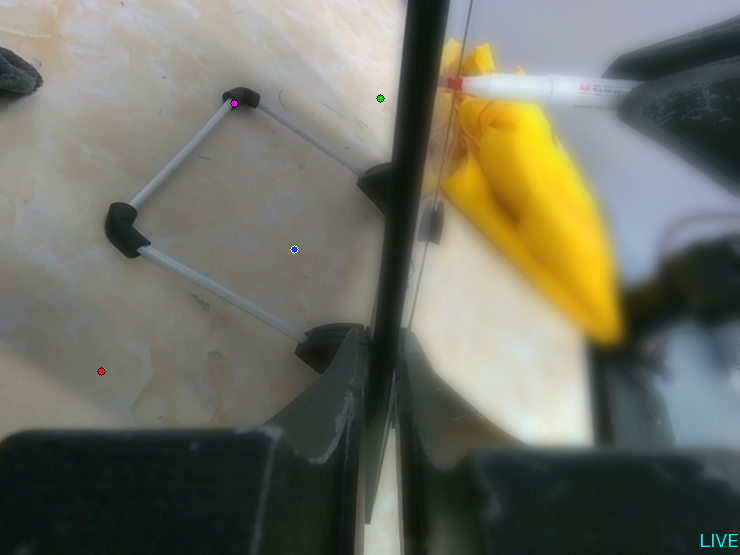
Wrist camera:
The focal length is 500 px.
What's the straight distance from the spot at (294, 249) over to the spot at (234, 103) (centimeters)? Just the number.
10.4

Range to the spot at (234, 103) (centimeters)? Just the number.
30.9

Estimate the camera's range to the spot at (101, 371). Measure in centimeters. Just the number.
18.1

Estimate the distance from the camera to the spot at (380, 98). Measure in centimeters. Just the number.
46.4

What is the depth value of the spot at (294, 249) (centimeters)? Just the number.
28.1

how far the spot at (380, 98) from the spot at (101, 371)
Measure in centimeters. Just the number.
36.2

